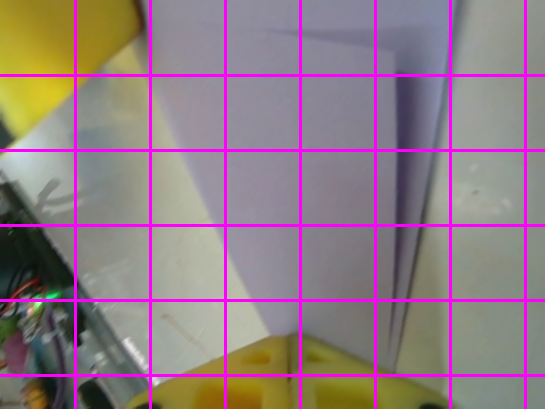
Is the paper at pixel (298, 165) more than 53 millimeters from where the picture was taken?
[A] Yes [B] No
A
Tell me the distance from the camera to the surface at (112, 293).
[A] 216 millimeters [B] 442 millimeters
A
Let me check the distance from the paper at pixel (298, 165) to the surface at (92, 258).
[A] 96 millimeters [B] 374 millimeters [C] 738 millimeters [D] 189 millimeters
D
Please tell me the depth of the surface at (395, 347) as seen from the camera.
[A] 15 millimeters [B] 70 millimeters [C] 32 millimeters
B
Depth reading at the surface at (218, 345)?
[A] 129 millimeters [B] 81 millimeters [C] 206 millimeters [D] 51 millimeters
A
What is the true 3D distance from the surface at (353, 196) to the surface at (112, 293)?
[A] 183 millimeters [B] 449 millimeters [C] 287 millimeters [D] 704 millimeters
A
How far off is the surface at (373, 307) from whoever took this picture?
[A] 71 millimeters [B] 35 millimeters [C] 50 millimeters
A
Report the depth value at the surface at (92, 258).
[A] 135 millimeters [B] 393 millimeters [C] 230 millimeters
C
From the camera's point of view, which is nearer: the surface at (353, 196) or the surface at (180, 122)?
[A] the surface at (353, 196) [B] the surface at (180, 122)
A
